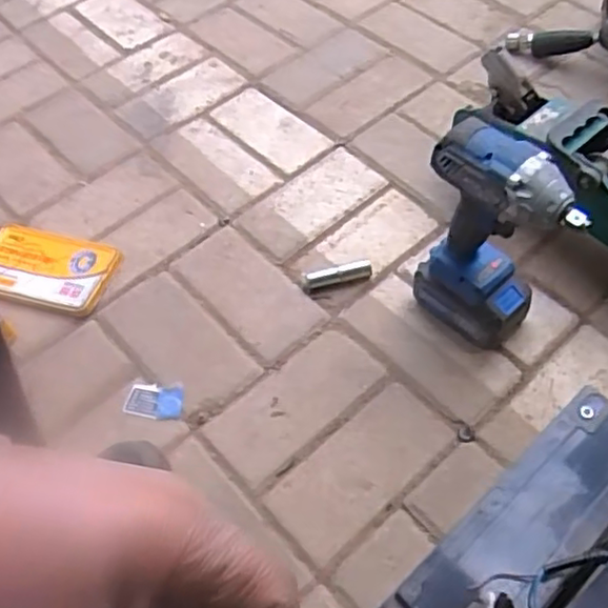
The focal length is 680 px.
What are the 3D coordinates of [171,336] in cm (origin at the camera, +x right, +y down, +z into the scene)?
(-14.7, 3.5, 77.1)

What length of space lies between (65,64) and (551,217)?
0.850 meters

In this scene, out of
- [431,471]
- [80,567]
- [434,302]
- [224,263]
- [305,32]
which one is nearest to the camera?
[80,567]

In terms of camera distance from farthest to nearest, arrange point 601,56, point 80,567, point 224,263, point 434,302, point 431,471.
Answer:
point 601,56 > point 224,263 > point 434,302 > point 431,471 > point 80,567

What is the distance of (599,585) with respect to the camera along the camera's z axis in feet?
1.428

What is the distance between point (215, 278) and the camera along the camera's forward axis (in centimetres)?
80.7

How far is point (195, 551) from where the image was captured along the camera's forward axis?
202mm

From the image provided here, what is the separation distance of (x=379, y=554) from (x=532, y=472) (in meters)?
0.199

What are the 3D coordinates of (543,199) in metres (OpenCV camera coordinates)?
(0.195, -0.086, 0.540)

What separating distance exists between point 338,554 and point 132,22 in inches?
36.32

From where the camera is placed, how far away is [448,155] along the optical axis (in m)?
0.577

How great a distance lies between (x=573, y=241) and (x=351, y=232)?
10.34 inches

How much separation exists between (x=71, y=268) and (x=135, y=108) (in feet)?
1.010

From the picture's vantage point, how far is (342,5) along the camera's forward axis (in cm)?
110.3

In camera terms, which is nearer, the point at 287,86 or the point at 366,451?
the point at 366,451

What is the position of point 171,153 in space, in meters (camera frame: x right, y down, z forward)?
(-0.183, -0.211, 0.947)

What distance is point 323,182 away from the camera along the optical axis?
87.4cm

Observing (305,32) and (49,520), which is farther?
(305,32)

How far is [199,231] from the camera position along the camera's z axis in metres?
0.856

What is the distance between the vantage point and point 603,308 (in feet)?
2.420

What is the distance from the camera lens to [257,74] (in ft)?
3.390

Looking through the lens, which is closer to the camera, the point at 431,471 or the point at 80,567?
the point at 80,567

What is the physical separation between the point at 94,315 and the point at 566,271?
550 mm
